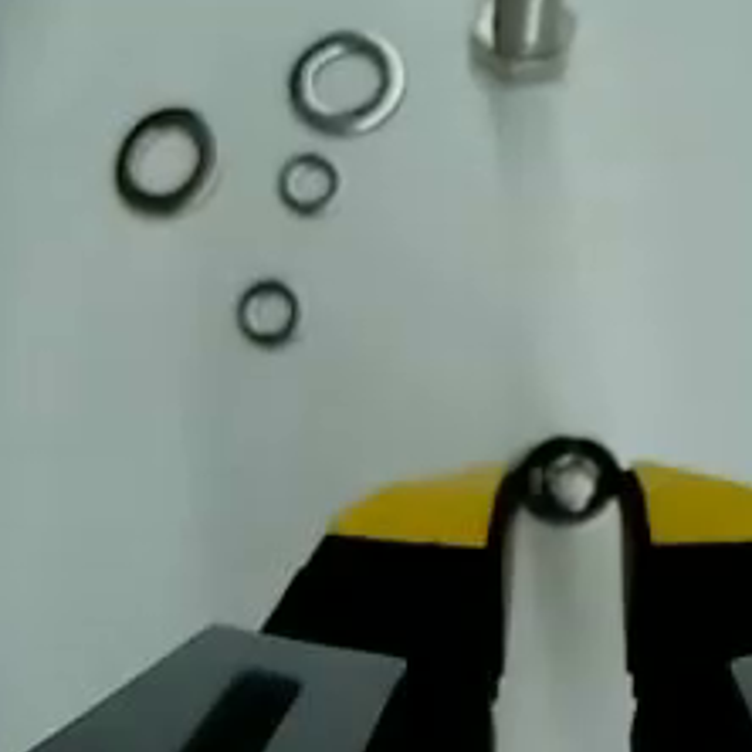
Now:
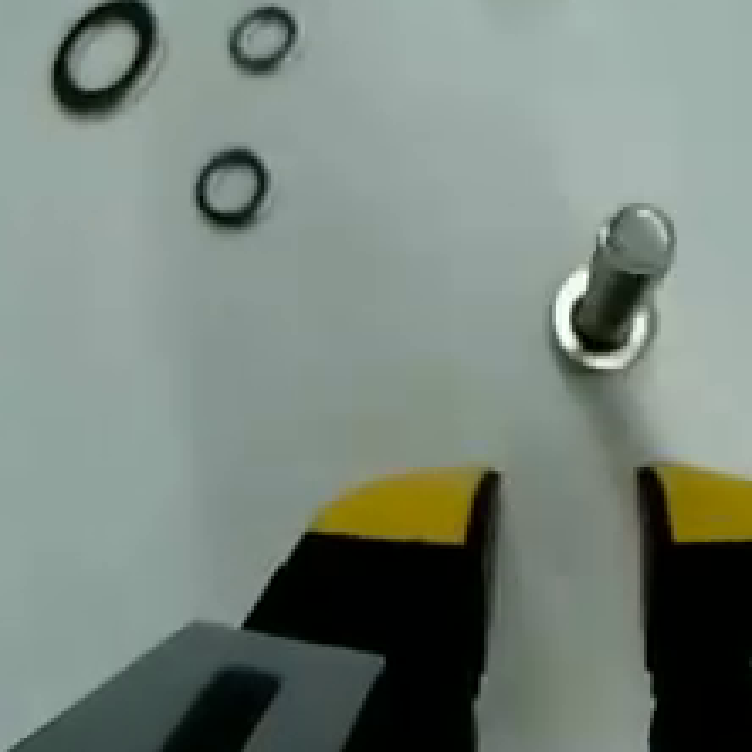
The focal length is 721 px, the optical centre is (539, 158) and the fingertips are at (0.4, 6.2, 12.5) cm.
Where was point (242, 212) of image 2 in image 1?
[276, 335]
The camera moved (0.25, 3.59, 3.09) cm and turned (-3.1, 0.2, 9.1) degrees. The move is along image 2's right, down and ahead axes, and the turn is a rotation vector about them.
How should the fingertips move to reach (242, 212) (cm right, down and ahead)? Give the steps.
In image 1: (276, 335)
Lens distortion: too large to triangulate
Depth by eye ≈ 14.7 cm
Right of the camera ≈ -6.4 cm
Down from the camera ≈ 1.2 cm
Offset = (right, down, depth) − fingertips = (-6.4, 1.2, 14.7) − (0.4, 6.2, 12.5) = (-6.8, -5.0, 2.2) cm
Is that point where the fingertips would close? no
